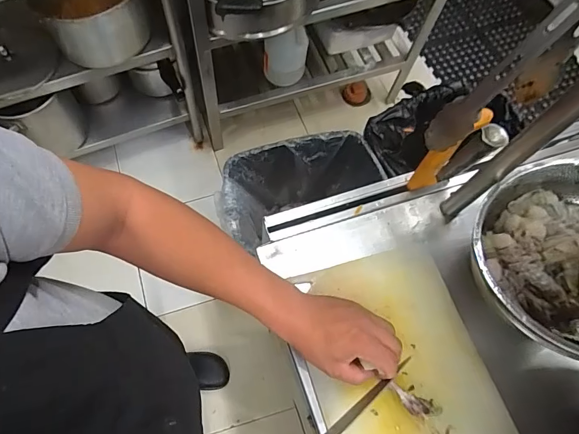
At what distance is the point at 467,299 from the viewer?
57.1cm

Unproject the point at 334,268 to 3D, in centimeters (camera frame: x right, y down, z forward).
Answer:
(5.7, 7.1, 54.6)

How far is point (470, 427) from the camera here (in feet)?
1.582

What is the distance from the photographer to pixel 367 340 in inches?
17.18

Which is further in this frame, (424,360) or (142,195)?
(424,360)

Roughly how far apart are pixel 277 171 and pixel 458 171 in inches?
24.56

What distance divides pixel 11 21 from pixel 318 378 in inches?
47.42

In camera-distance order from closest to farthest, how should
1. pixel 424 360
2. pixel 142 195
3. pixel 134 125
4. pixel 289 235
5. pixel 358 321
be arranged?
pixel 142 195 → pixel 358 321 → pixel 424 360 → pixel 289 235 → pixel 134 125

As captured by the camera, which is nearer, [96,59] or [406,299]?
[406,299]

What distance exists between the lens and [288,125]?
162.1 centimetres

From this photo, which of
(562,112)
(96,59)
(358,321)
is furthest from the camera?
(96,59)

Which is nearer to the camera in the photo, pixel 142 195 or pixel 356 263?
pixel 142 195

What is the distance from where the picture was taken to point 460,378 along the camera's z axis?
50.5cm

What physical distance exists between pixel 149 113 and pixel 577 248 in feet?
4.168

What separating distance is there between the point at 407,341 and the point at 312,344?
15.0 centimetres

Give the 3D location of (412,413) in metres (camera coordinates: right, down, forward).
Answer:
(0.136, 0.227, 0.469)

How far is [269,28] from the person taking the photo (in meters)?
1.020

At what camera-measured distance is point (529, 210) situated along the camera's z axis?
0.515 m

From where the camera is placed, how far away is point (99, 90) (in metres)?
1.243

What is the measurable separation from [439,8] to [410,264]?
3.553ft

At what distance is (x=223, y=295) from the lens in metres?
0.416

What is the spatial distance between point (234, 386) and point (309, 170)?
721mm

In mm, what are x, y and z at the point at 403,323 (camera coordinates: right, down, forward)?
(142, 138, 526)
